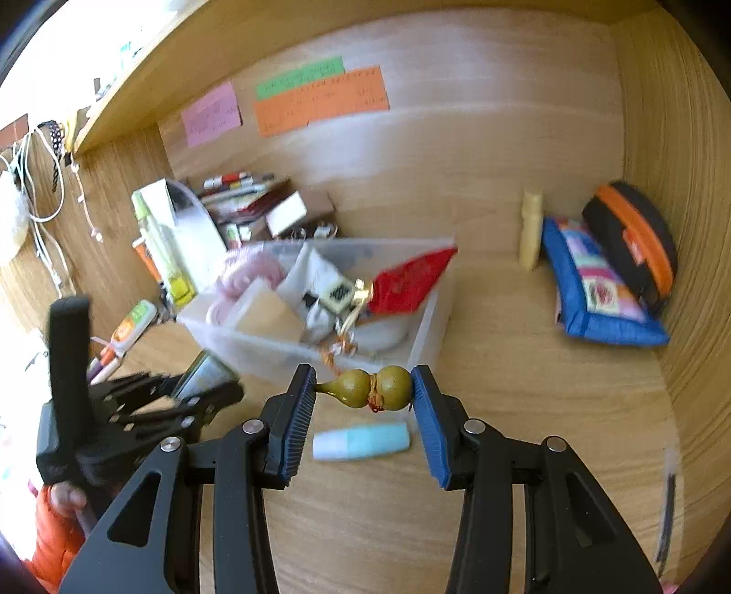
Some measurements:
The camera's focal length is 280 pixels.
> What is the direct line distance between the blue pouch seen at x=594, y=298 and the point at x=369, y=414?
about 21.4 cm
> Which one is more in the foreground, the point at x=265, y=129 or the blue pouch seen at x=594, y=298?
the blue pouch seen at x=594, y=298
> From this vantage point, how far off is the pale blue tube seen at x=365, y=446?
about 18.0 cm
> Taking the wooden bench seen at x=526, y=389 as the reference, how far behind it is the point at x=178, y=161 in depth?
about 23.6 cm
> depth of the point at x=288, y=448
about 7.0 cm
